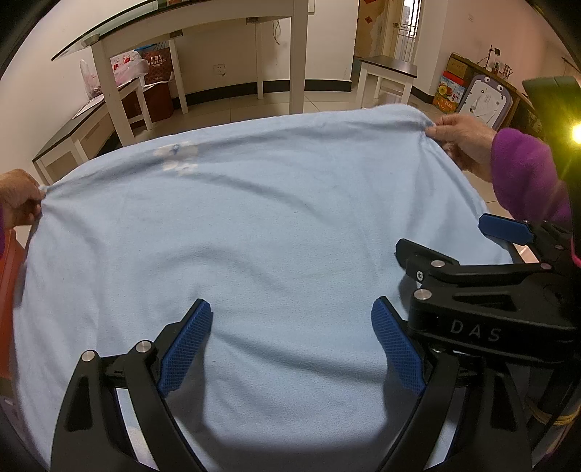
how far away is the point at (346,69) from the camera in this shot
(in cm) 150.3cm
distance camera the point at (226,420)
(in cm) 8.5cm
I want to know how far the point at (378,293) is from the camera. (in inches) 5.1in
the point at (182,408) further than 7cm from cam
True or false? true
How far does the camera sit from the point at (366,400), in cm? 9.2cm
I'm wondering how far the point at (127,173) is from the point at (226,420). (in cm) 24.1cm
